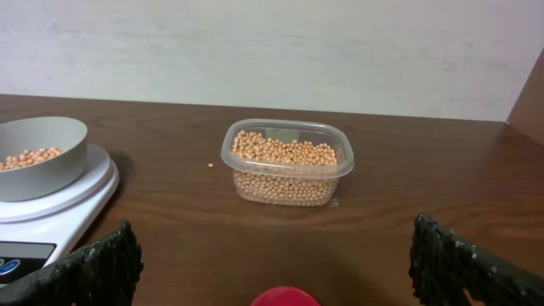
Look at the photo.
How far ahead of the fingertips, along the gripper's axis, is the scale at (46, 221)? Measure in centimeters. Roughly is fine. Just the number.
15
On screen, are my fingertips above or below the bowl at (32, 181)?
below
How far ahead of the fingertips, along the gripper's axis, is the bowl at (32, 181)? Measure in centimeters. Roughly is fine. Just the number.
15
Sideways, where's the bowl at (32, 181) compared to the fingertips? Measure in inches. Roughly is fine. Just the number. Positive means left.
9
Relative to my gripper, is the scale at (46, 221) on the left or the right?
left
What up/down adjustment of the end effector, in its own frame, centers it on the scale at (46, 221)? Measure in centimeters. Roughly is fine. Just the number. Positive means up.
-11
